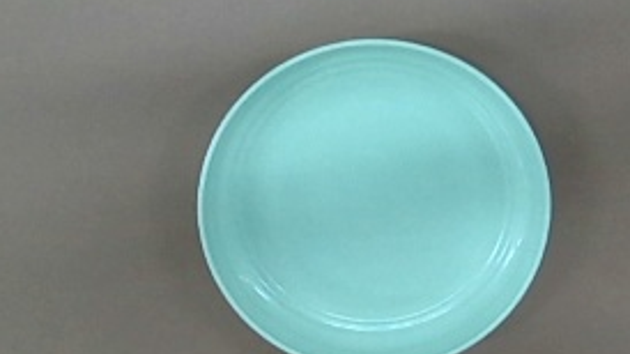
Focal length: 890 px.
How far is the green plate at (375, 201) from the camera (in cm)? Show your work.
Actual span ≈ 19.7 cm
Edges: (198, 205), (548, 205)
Span in the image = 548 − 198 = 350 px
Depth = focal length × actual span ÷ span in the image = 890 × 19.7 ÷ 350 = 50.1 cm
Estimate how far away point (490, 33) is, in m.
0.507
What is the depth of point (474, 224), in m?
0.521
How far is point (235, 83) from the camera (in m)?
0.511
